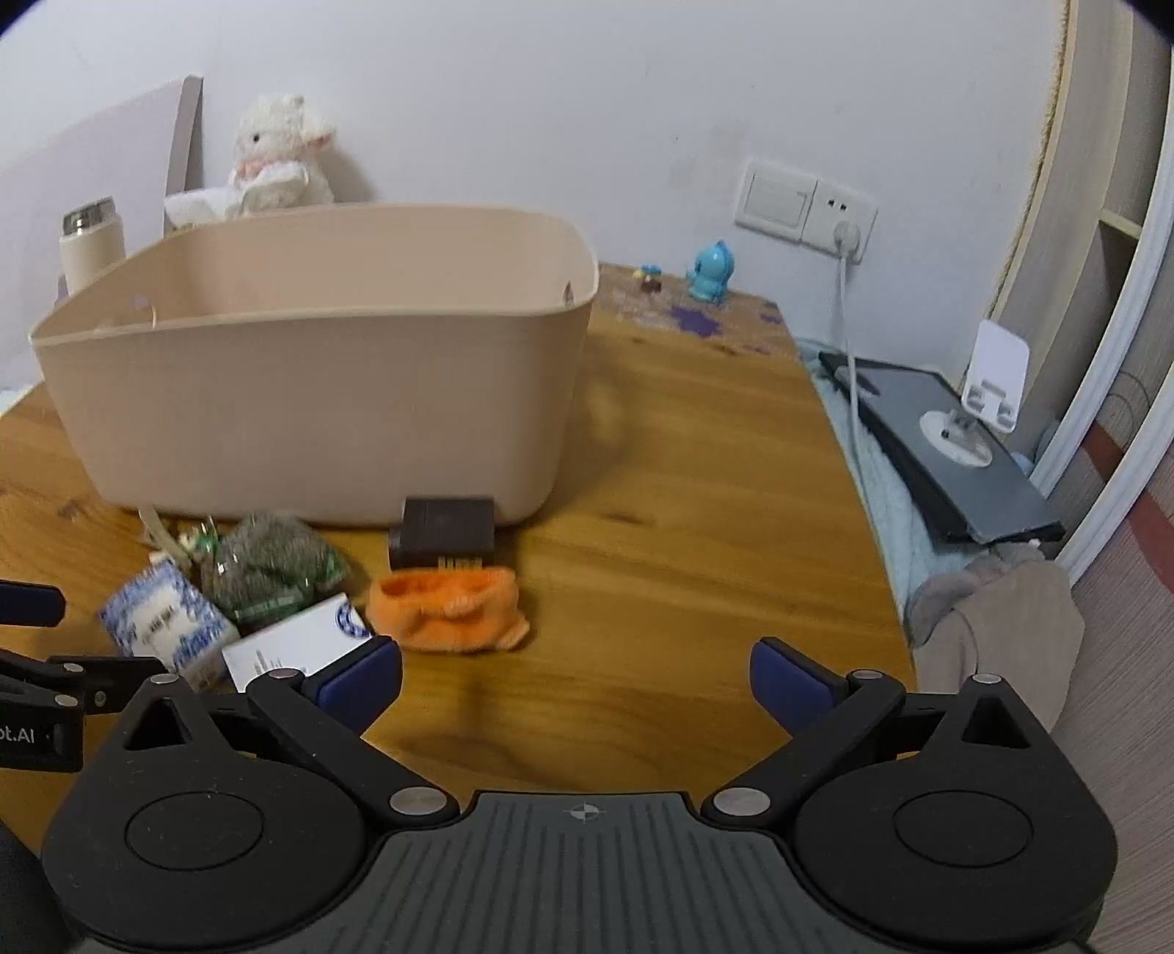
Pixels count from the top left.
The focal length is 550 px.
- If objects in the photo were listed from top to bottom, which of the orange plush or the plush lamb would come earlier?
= the plush lamb
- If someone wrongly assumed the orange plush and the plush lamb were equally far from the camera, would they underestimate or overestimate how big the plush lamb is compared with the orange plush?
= underestimate
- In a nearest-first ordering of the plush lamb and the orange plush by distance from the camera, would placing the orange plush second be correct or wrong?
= wrong
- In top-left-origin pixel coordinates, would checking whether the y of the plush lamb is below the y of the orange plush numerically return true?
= yes
